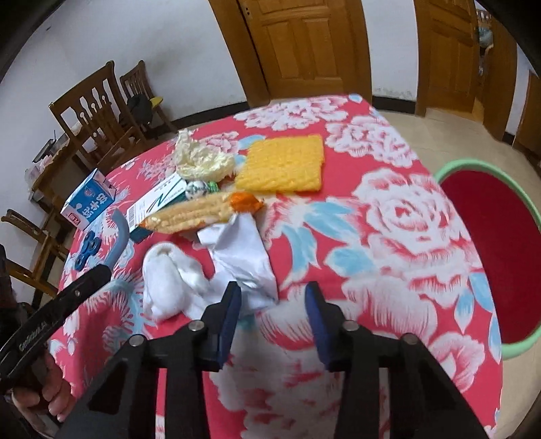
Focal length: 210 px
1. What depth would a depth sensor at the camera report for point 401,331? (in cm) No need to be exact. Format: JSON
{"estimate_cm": 10}
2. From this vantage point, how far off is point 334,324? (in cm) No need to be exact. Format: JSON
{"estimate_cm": 8}
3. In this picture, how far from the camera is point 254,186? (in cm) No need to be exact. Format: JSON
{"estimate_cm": 18}
